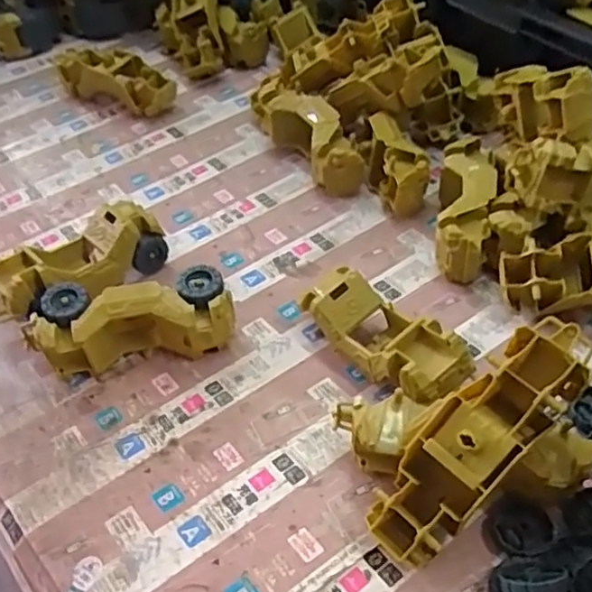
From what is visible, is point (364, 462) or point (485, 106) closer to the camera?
point (364, 462)

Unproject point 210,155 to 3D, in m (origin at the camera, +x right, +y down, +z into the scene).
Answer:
(-0.102, -0.156, 0.787)

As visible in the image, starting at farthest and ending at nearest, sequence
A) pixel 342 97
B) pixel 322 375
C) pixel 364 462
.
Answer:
pixel 342 97, pixel 322 375, pixel 364 462

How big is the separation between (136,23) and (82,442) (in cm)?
76.9

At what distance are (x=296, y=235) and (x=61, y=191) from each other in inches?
11.33

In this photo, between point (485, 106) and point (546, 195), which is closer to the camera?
point (546, 195)

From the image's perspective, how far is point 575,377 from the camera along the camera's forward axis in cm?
38.0

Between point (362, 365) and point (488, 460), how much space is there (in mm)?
148

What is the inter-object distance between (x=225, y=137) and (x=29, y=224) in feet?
0.847

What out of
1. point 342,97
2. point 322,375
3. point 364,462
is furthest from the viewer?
point 342,97

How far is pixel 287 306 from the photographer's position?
582 millimetres

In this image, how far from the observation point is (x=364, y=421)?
41.6 cm

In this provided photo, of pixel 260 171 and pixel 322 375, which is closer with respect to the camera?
pixel 322 375

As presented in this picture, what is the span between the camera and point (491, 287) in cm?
59.1

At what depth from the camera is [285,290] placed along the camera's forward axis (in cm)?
60.1

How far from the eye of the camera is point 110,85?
87.9 centimetres

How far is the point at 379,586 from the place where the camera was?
384 mm

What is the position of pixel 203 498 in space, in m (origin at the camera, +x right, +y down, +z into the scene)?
(-0.068, 0.151, 0.436)

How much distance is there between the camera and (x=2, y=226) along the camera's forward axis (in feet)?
2.298

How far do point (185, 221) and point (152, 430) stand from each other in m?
0.277

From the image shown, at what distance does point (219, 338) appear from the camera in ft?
1.727

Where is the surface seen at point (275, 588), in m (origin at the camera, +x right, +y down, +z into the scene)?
(-0.013, 0.196, 0.383)

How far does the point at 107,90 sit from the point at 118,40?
0.598ft
